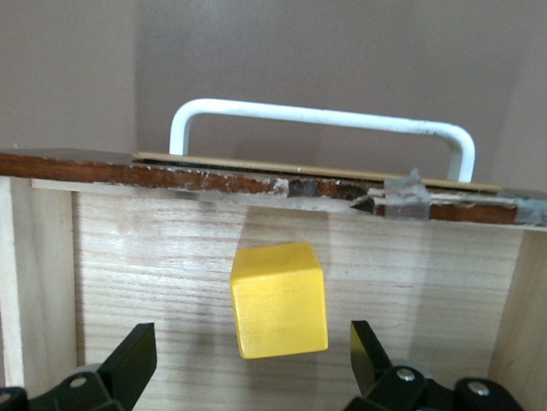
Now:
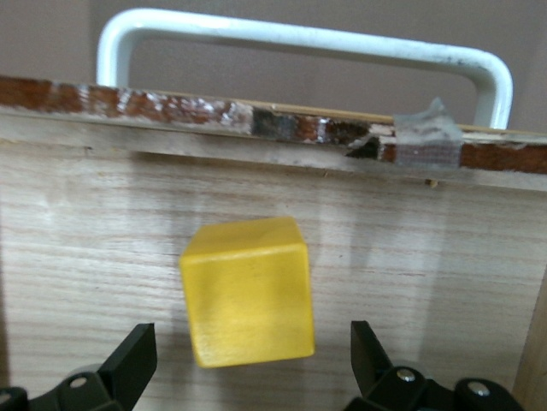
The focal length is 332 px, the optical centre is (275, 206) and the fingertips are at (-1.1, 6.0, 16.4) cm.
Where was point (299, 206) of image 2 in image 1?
[314, 234]
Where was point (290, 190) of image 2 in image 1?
[306, 221]
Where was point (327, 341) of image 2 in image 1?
[336, 339]
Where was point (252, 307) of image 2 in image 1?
[282, 314]
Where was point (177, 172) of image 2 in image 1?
[219, 208]
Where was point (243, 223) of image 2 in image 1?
[270, 247]
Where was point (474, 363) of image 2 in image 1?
[455, 357]
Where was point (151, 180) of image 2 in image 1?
[199, 214]
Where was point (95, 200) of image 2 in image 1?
[155, 230]
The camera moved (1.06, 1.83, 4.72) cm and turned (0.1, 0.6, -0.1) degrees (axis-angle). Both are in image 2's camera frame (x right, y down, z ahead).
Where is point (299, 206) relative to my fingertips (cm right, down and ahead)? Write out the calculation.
In image 1: (314, 234)
Lens distortion: small
Corrected for the turn = (314, 234) rotated by (-0.1, -0.6, 0.1) degrees = (310, 235)
Parallax in y = 235 - 206 = 29 px
Pixels from centre = 235 - 206 = 29 px
Depth = (focal length * move down - pixels from centre * move ahead) / parallax = (332 * 1.83 - 29 * 4.72) / 29 = (607.56 - 136.88) / 29 = 470.68 / 29 = 16.2 cm
Right of the camera = (x - centre x) * depth / focal length = (299 - 275) * 16.2 / 332 = 1.2 cm
Down from the camera = (y - centre y) * depth / focal length = (206 - 206) * 16.2 / 332 = 0.0 cm
From the fingertips = (right, down, depth) - fingertips = (1.2, 0.0, 16.2) - (-1.1, 6.0, 16.4) = (2.3, -6.0, -0.2) cm
Between the fingers? no
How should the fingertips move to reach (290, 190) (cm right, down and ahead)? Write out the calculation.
In image 1: (306, 221)
Lens distortion: small
Corrected for the turn = (306, 221) rotated by (-0.1, -0.6, 0.1) degrees = (302, 222)
Parallax in y = 222 - 190 = 32 px
Pixels from centre = 222 - 206 = 16 px
Depth = (focal length * move down - pixels from centre * move ahead) / parallax = (332 * 1.83 - 16 * 4.72) / 32 = (607.56 - 75.52) / 32 = 532.04 / 32 = 16.6 cm
Right of the camera = (x - centre x) * depth / focal length = (290 - 275) * 16.6 / 332 = 0.8 cm
Down from the camera = (y - centre y) * depth / focal length = (190 - 206) * 16.6 / 332 = -0.8 cm
From the fingertips = (right, down, depth) - fingertips = (0.8, -0.8, 16.6) - (-1.1, 6.0, 16.4) = (1.9, -6.8, 0.2) cm
Between the fingers? no
